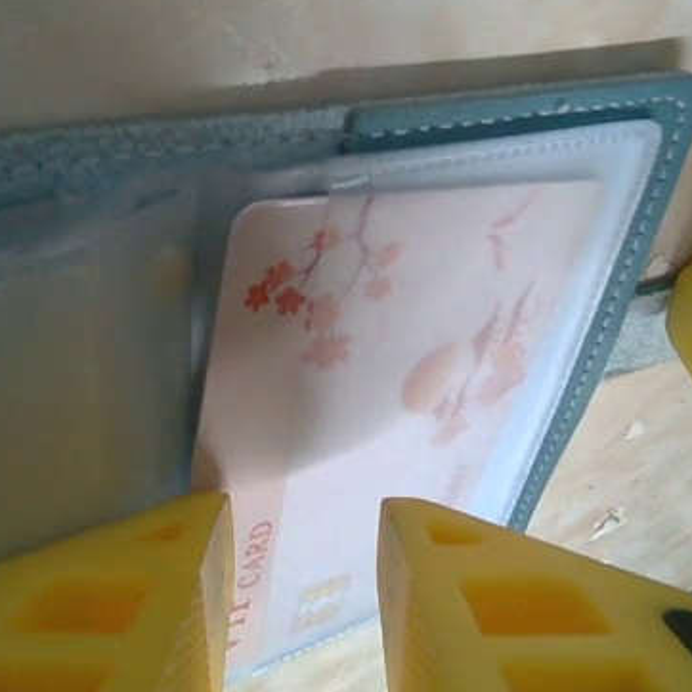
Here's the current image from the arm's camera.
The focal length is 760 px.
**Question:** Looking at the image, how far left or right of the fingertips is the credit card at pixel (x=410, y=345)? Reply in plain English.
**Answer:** The TCP must translate sideways to align with the credit card at pixel (x=410, y=345), by 0.013 m to the right.

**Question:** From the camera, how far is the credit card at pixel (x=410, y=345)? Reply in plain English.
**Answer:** The depth at the credit card at pixel (x=410, y=345) is 0.098 m.

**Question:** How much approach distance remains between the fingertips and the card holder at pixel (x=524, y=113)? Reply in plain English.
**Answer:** For the fingertips to be even with the card holder at pixel (x=524, y=113), the arm must advance 0.018 m.

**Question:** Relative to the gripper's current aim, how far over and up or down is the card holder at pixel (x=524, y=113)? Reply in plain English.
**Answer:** Aligning the claw with the card holder at pixel (x=524, y=113) in the end effector's frame takes 0.025 m to the right and 0.048 m up.

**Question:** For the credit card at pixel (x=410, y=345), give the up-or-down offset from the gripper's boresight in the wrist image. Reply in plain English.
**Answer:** The gripper's vertical error to the credit card at pixel (x=410, y=345), expressed in its own frame, is 0.019 m up.

